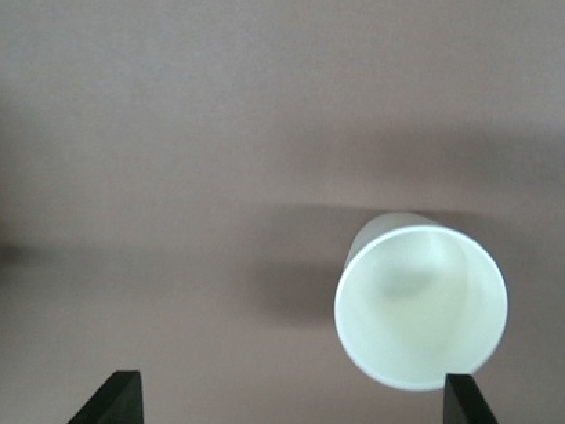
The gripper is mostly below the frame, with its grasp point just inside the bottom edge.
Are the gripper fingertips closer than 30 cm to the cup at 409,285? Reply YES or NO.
YES

